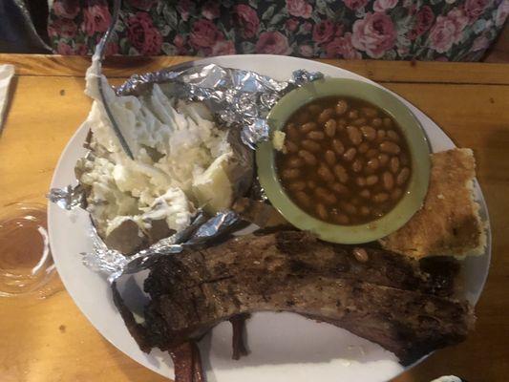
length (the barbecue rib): 0.22 m.
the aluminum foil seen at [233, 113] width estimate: 0.12 m.
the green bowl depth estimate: 0.52 m.
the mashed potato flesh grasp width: 0.10 m.
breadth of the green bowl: 0.12 m.
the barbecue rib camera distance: 0.48 m.
